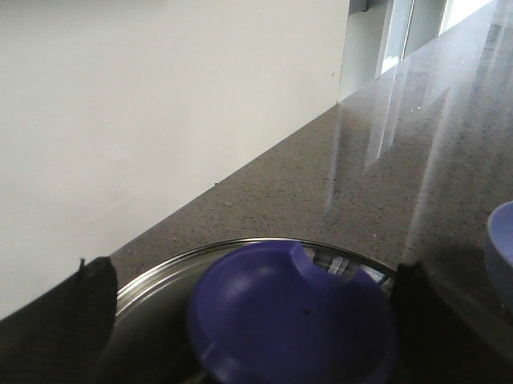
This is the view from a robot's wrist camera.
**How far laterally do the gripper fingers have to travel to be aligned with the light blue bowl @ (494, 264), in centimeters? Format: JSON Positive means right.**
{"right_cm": 19.6}

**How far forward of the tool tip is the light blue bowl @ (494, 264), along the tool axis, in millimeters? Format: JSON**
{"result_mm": 179}

